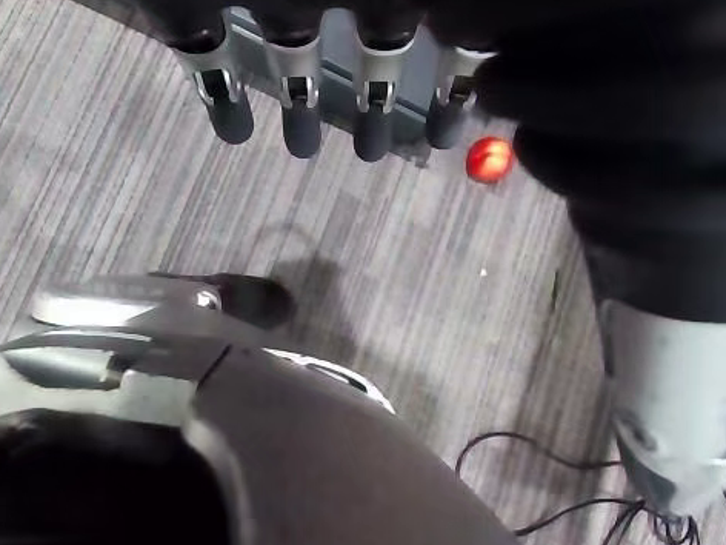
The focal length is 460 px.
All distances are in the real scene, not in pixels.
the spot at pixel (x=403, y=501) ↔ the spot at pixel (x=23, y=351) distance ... 0.131 m
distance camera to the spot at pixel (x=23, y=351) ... 0.153 m
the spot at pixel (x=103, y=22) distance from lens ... 0.551 m
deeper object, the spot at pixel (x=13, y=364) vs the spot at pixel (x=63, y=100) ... The spot at pixel (x=63, y=100)
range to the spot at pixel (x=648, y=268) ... 0.074 m
